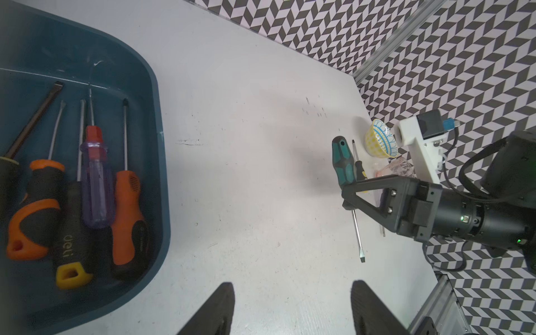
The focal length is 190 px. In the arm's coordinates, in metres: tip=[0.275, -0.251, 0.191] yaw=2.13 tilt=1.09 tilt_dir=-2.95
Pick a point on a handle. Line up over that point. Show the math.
Handle: pixel (73, 255)
Where the gripper would land: (197, 285)
Offset right in the image ≈ -0.110 m
Offset up in the image ≈ 0.020 m
Image right, in the arm's axes = (cos(yaw), sin(yaw)) = (cos(2.13), sin(2.13)) = (-0.531, 0.848)
Image up, in the arm's axes = (-sin(yaw), cos(yaw)) = (-0.848, -0.531)
Move = offset right × image right + offset up × image up = -0.110 × (-0.531, 0.848) + 0.020 × (-0.848, -0.531) = (0.041, -0.104) m
Target = tip + move = (0.275, -0.251) + (0.041, -0.104) = (0.316, -0.355) m
Distance to move = √(0.041² + (-0.104)²) = 0.112 m
Lined up to begin with (within 0.02 m)? 0.112 ≥ 0.02, so no
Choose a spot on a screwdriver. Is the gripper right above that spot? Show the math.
Screwdriver: pixel (129, 227)
Where the gripper would land: (197, 285)
Offset right in the image ≈ -0.080 m
Offset up in the image ≈ 0.045 m
Image right, in the arm's axes = (cos(yaw), sin(yaw)) = (cos(2.13), sin(2.13)) = (-0.531, 0.848)
Image up, in the arm's axes = (-sin(yaw), cos(yaw)) = (-0.848, -0.531)
Move = offset right × image right + offset up × image up = -0.080 × (-0.531, 0.848) + 0.045 × (-0.848, -0.531) = (0.004, -0.092) m
Target = tip + move = (0.275, -0.251) + (0.004, -0.092) = (0.279, -0.343) m
Distance to move = √(0.004² + (-0.092)²) = 0.092 m
Lined up (within 0.02 m)? 0.092 ≥ 0.02, so no
